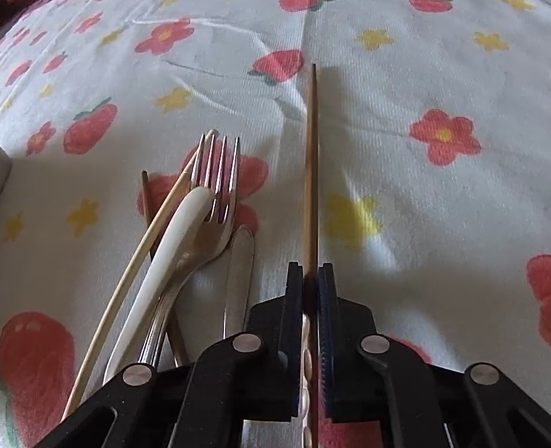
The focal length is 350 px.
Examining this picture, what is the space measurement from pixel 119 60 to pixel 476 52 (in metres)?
0.280

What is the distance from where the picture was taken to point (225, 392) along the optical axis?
66 millimetres

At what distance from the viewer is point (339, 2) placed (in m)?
0.230

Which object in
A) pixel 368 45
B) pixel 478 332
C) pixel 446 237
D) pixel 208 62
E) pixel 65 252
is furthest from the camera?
pixel 208 62

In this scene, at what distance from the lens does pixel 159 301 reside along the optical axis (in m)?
0.138

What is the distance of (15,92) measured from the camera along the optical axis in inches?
12.11

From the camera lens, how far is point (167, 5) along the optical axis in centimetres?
29.7

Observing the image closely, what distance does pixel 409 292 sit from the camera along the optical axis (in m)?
0.124

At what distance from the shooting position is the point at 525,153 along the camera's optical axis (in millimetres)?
136

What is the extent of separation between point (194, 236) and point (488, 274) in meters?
0.121

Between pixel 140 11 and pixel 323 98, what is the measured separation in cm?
27.2

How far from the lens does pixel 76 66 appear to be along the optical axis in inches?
11.10

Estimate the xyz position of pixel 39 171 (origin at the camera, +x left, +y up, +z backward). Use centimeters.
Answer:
(17.5, 3.3, -21.4)

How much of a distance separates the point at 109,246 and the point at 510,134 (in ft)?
0.693

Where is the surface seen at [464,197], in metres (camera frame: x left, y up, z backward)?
(-0.081, 0.010, -0.135)

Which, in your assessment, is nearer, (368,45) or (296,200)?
(296,200)

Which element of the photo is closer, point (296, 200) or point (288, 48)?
point (296, 200)

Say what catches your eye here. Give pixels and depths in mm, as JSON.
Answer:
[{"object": "brown chopstick", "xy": [310, 158], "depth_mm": 159}, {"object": "pale chopstick", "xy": [124, 289], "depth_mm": 148}, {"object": "metal fork", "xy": [218, 169], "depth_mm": 167}]
